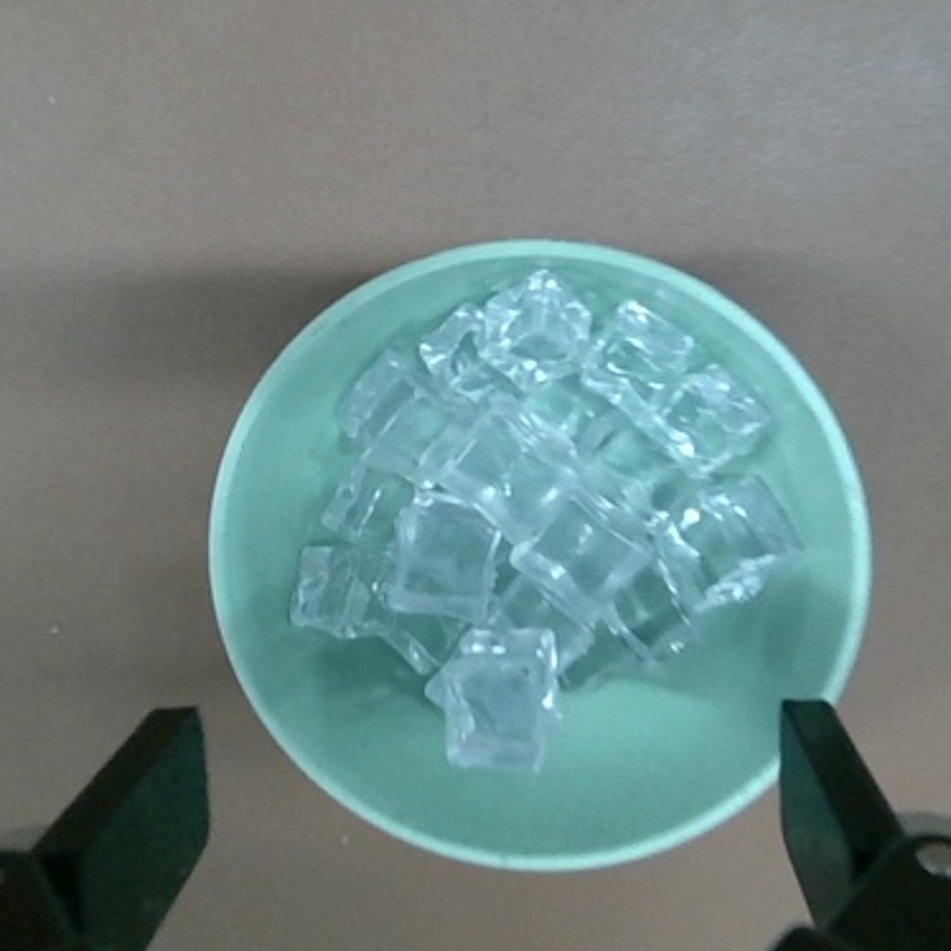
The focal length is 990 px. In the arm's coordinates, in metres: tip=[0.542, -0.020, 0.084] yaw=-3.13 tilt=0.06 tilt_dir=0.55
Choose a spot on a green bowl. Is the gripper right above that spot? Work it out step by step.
Green bowl: pixel (667, 753)
Spot straight below the gripper: (520, 593)
Error right in the picture ≈ 0.033 m
Error up in the picture ≈ -0.032 m
Picture right, in the arm's axes = (cos(yaw), sin(yaw)) = (cos(-3.13), sin(-3.13)) = (-1.000, -0.012)
Picture up, in the arm's axes = (-sin(yaw), cos(yaw)) = (0.012, -1.000)
Move = error right * picture right + error up * picture up = 0.033 * (-1.000, -0.012) + (-0.032) * (0.012, -1.000) = (-0.033, 0.032) m
Target = tip + move = (0.542, -0.020) + (-0.033, 0.032) = (0.509, 0.012) m
Length of the move = sqrt((-0.033)^2 + 0.032^2) = 0.046 m
Lined up (within 0.02 m)? 0.046 >= 0.02, so no
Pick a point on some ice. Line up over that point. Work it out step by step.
Ice: pixel (492, 690)
Spot straight below the gripper: (520, 593)
Error right in the picture ≈ -0.006 m
Error up in the picture ≈ -0.022 m
Picture right, in the arm's axes = (cos(yaw), sin(yaw)) = (cos(-3.13), sin(-3.13)) = (-1.000, -0.012)
Picture up, in the arm's axes = (-sin(yaw), cos(yaw)) = (0.012, -1.000)
Move = error right * picture right + error up * picture up = -0.006 * (-1.000, -0.012) + (-0.022) * (0.012, -1.000) = (0.006, 0.022) m
Target = tip + move = (0.542, -0.020) + (0.006, 0.022) = (0.548, 0.002) m
Length of the move = sqrt(0.006^2 + 0.022^2) = 0.023 m
Lined up before moving (within 0.02 m)? 0.023 >= 0.02, so no
